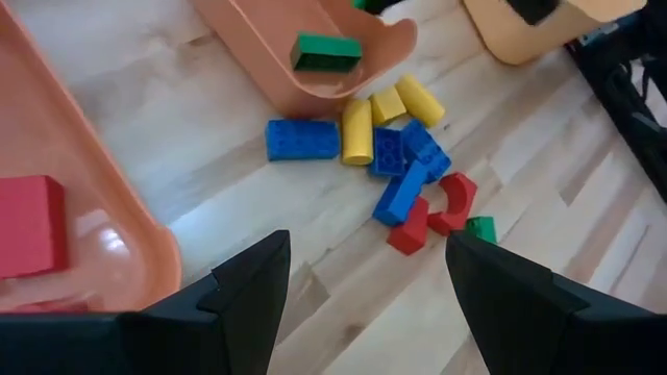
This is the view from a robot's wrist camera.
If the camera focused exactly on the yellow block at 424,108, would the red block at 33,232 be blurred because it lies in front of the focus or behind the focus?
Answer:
In front of the focus.
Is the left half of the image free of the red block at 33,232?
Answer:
No.
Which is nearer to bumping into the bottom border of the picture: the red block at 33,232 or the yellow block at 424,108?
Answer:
The red block.
